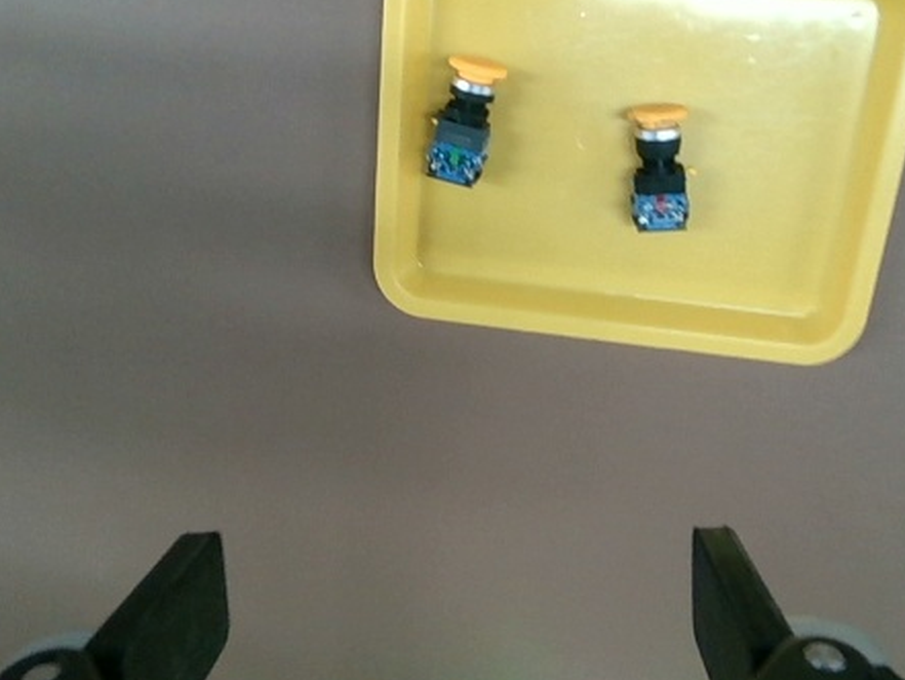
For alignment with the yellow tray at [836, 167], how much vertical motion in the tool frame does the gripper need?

7.4 centimeters up

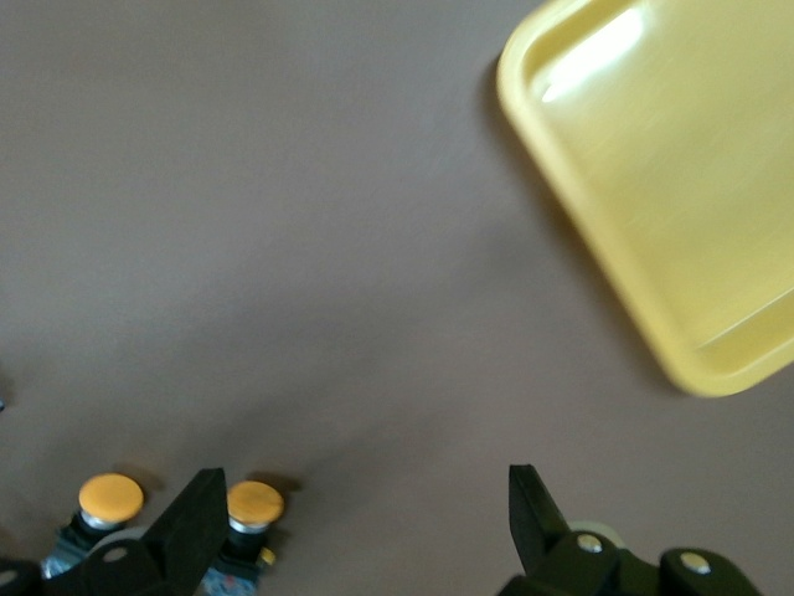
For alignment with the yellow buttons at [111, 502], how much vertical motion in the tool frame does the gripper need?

9.1 centimeters down

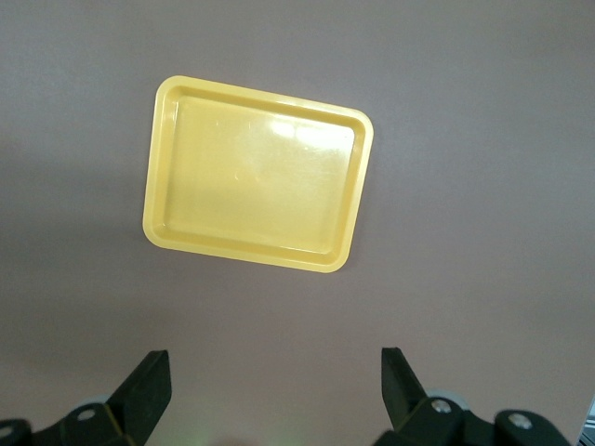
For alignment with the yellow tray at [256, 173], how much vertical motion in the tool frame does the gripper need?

9.3 centimeters up

